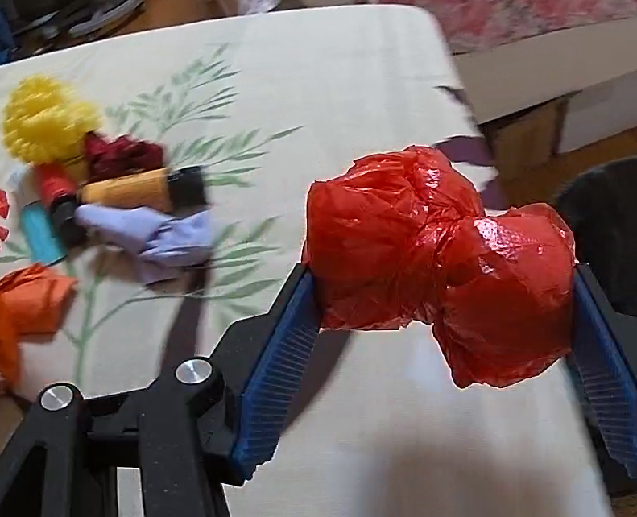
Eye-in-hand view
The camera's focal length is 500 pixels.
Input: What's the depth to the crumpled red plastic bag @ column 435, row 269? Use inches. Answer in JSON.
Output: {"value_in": 4.4}
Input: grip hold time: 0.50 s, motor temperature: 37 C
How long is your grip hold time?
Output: My grip hold time is 0.50 s.
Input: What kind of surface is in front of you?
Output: A table with a white leaf-patterned covering
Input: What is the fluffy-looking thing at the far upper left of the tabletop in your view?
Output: It is a bunched-up yellow item with a ruffled texture.
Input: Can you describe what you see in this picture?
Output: A gripper with blue-padded jaws holds a crumpled red plastic bundle over a table with a leaf pattern, where various colourful items are grouped on the left.
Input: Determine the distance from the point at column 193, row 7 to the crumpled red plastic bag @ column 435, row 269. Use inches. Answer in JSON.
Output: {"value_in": 96.2}
